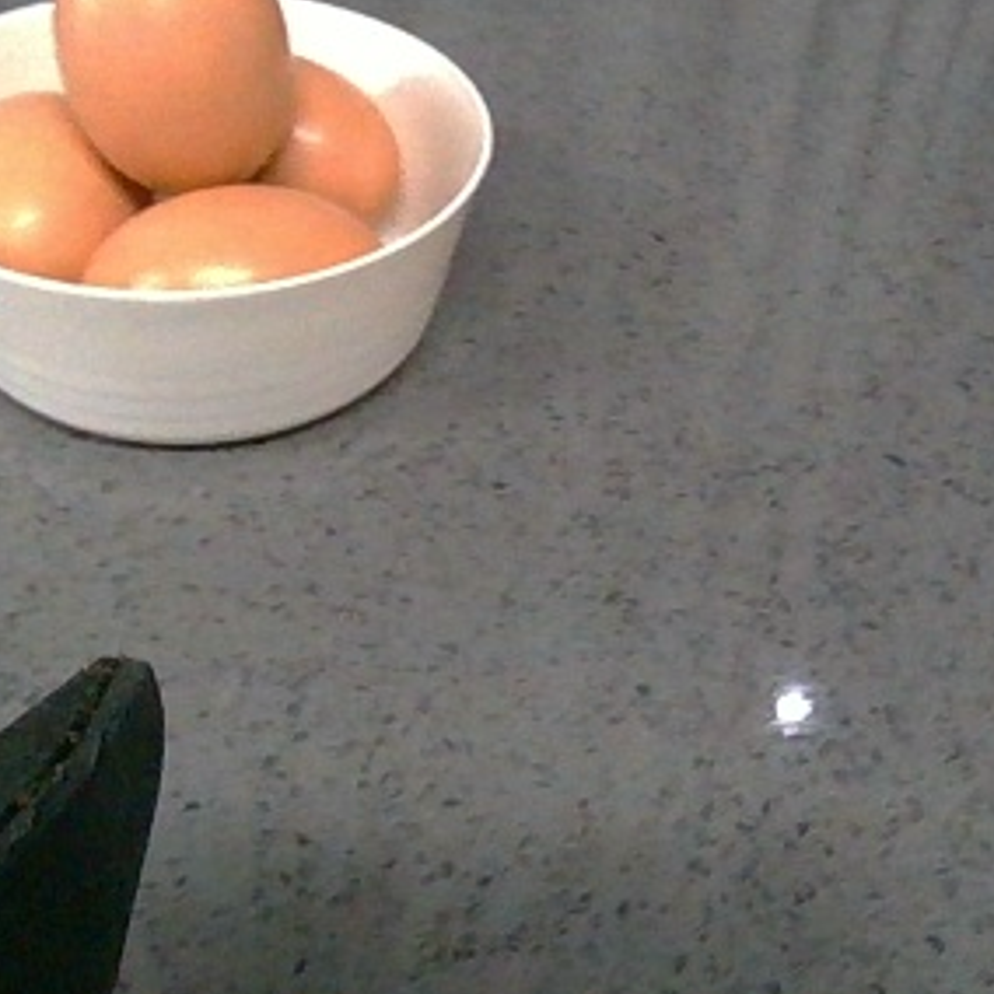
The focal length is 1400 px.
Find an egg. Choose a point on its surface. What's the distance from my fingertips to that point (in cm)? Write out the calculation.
Where the fingertips would meet: at (699, 704), depth ≈ 10.0 cm
Egg: at (173, 43), depth ≈ 24.7 cm
Forward = object depth − fingertip depth = 24.7 − 10.0 = 14.7 cm
Right of the fingertips ≈ -8.2 cm
Down from the fingertips ≈ -8.4 cm
Straight-line distance = √(forward² + right² + down²) = √(14.7² + (-8.2)² + (-8.4)²) = 18.8 cm
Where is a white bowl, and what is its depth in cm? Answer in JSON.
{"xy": [250, 358], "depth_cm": 24.5}
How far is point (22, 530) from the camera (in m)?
0.25
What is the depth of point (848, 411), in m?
0.30
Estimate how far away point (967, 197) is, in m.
0.38
